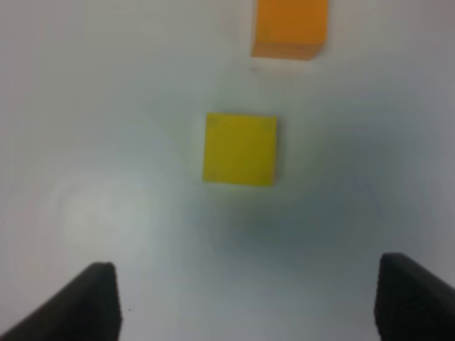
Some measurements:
**Question:** For reaching the orange cube at pixel [290, 27], does the yellow cube at pixel [239, 149] go up or down in the picture?
**Answer:** up

**Question:** If the gripper fingers can only open to 20 mm, is the yellow cube at pixel [239, 149] too wide to fit between them? (yes/no)
**Answer:** yes

